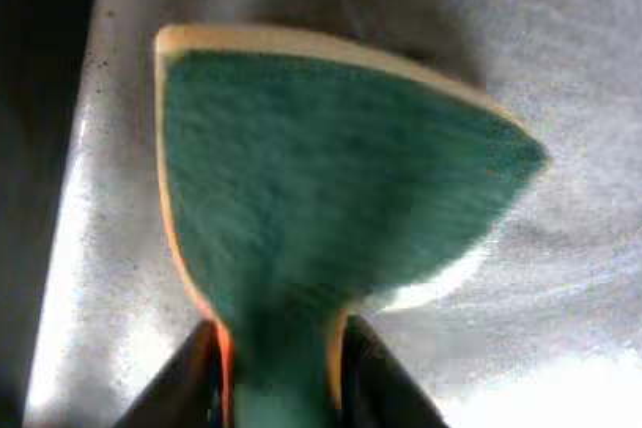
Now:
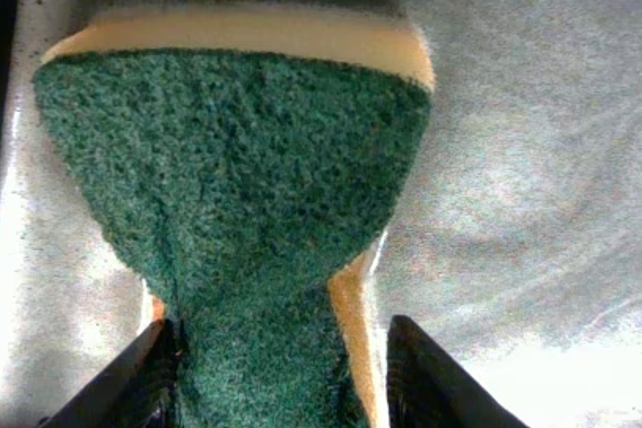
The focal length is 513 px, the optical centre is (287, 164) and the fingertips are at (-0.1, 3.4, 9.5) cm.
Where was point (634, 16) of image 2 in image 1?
out of view
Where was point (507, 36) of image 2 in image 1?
[589, 27]
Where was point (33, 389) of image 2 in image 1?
[83, 392]
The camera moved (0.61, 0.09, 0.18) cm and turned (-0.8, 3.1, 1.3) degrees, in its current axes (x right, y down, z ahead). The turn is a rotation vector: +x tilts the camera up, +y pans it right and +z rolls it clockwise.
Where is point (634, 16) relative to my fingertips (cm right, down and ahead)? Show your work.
Same point in image 1: out of view, so can't triangulate
Depth: about 8.8 cm
Right of the camera = (x - centre x) * depth / focal length = (634 - 287) * 8.8 / 513 = 6.0 cm
Down from the camera = (y - centre y) * depth / focal length = (16 - 164) * 8.8 / 513 = -2.5 cm
From the fingertips = (right, down, depth) - fingertips = (6.0, -2.5, 8.8) - (-0.1, 3.4, 9.5) = (6.1, -5.9, -0.7) cm
Between the fingers? no
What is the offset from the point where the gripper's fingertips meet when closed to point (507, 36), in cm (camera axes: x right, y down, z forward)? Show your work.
Same point in image 1: (589, 27)
Lens distortion: too large to triangulate
Depth: about 9.2 cm
Right of the camera = (x - centre x) * depth / focal length = (507 - 287) * 9.2 / 513 = 3.9 cm
Down from the camera = (y - centre y) * depth / focal length = (36 - 164) * 9.2 / 513 = -2.3 cm
From the fingertips = (right, down, depth) - fingertips = (3.9, -2.3, 9.2) - (-0.1, 3.4, 9.5) = (4.0, -5.7, -0.3) cm
Between the fingers? no
